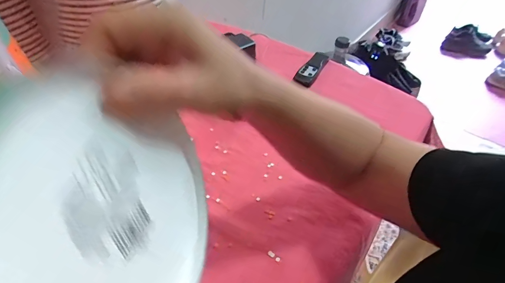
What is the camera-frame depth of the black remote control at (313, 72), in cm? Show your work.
Opposite edges: (322, 52), (300, 84)
Actual size parallel to the image plane ≈ 7.5 cm
Size in the image = sqrt((322 - 300)^2 + (84 - 52)^2) = 39 px
Focal length ≈ 330 px
Depth = focal length * actual size / size in the image = 330 * 7.5 / 39 = 63.5 cm
